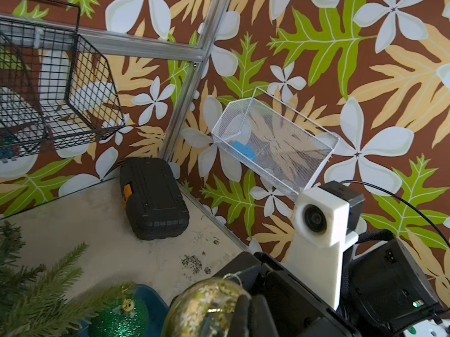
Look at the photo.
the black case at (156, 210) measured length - 243 mm
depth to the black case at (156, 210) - 655 mm
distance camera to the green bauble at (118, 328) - 252 mm
